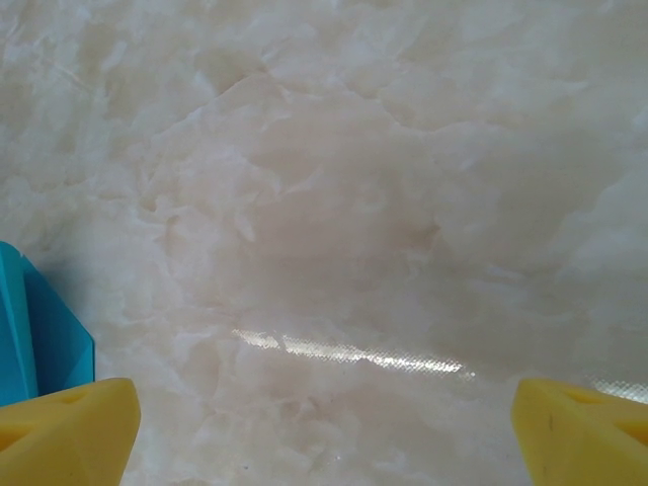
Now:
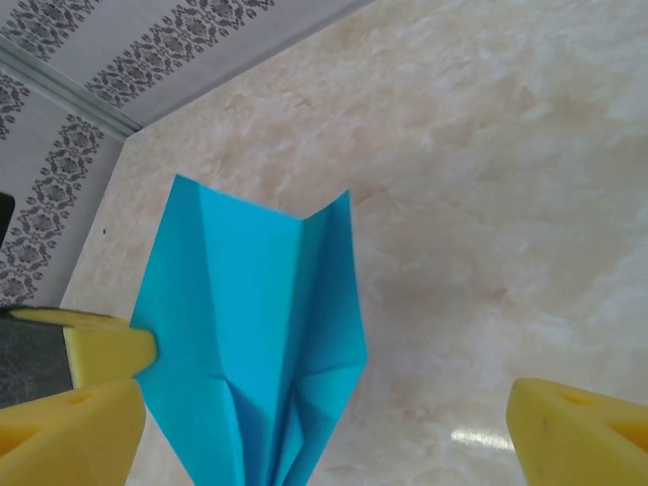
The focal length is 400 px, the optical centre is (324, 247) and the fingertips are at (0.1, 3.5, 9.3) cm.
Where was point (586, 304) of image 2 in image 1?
[551, 252]
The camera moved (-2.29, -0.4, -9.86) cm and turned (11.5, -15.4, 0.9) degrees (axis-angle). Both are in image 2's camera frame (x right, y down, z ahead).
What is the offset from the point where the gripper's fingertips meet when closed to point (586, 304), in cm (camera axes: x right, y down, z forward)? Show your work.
In image 1: (551, 252)
Lens distortion: small
With the camera's turn undone = (551, 252) rotated by (-11.5, 15.4, -0.9) degrees = (734, 339)
Parallax in x = 734 - 586 = 148 px
Pixels from centre = 734 - 324 = 410 px
Depth = (focal length × move right - pixels from centre × move ahead) / parallax = (400 × (-2.29) - 410 × (-9.86)) / 148 = (-916 - (-4042.6)) / 148 = 3126.6 / 148 = 21.1 cm
Right of the camera ≈ 14.0 cm
Down from the camera ≈ 3.0 cm
From the fingertips = (right, down, depth) - fingertips = (14.0, 3.0, 21.1) - (0.1, 3.5, 9.3) = (13.9, -0.5, 11.8) cm
Is that point where the fingertips would close? no
